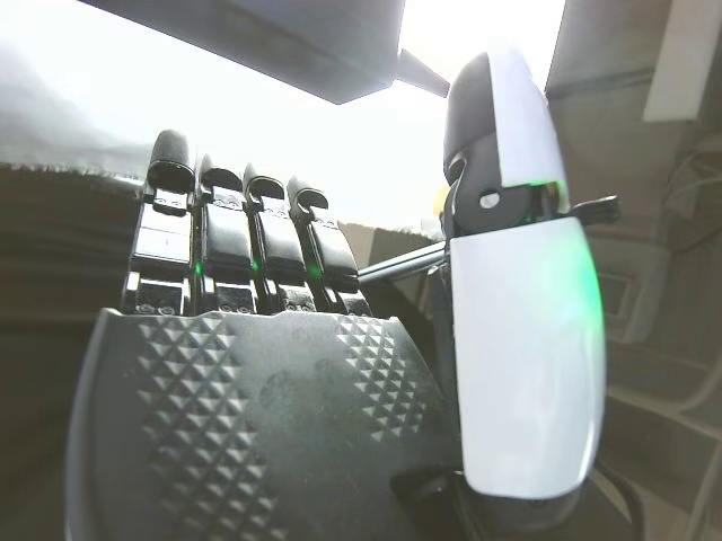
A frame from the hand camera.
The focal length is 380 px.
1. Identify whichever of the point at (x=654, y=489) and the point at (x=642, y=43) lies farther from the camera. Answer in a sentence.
Measured from the camera, the farther of the point at (x=654, y=489) and the point at (x=642, y=43) is the point at (x=654, y=489).
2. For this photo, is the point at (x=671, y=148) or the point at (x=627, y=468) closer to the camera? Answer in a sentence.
In this photo, of the point at (x=671, y=148) and the point at (x=627, y=468), the one closer to the camera is the point at (x=671, y=148).
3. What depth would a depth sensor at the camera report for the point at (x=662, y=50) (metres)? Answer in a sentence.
Looking through the camera, the point at (x=662, y=50) is about 1.58 m away.
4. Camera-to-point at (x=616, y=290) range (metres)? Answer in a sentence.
In this image, the depth of the point at (x=616, y=290) is roughly 1.98 m.
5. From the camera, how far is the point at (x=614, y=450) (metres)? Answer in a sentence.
Measured from the camera, the point at (x=614, y=450) is 2.18 m away.
